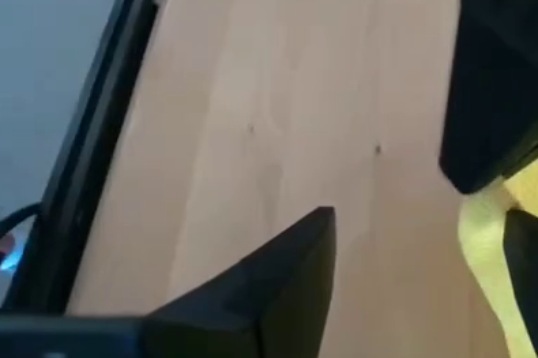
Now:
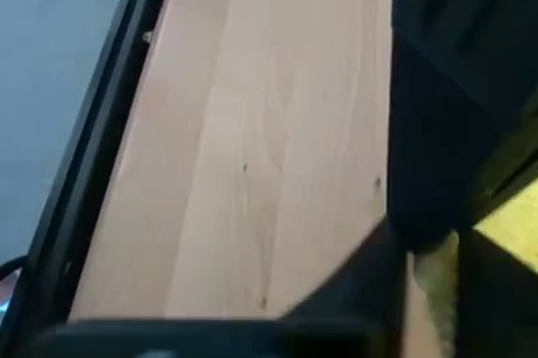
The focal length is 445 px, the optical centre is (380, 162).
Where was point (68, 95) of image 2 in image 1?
[79, 53]
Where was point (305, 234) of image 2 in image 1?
[308, 194]
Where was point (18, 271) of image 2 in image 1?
[33, 218]
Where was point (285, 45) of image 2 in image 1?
[292, 14]
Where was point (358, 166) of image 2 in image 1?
[360, 133]
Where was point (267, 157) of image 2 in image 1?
[273, 120]
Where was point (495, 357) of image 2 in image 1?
on the gripper
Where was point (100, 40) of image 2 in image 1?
[109, 0]
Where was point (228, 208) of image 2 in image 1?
[234, 168]
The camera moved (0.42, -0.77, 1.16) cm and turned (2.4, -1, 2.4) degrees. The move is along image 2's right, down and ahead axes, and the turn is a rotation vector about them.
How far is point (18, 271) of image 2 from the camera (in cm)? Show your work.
Same point in image 1: (33, 218)
Lens distortion: too large to triangulate
Depth by eye ≈ 21.2 cm
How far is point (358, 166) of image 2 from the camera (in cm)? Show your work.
Same point in image 1: (360, 133)
Lens distortion: small
Without the rotation = (360, 133) rotated by (-2.4, 1, -2.4) degrees = (367, 152)
Shift in y = 152 - 166 = -14 px
Pixels from centre = 152 - 162 = -10 px
Depth = (focal length * move down - pixels from centre * move ahead) / shift = (445 * (-0.77) - (-10) * 1.16) / (-14) = (-342.65 - (-11.6)) / (-14) = -331.05 / (-14) = 23.6 cm
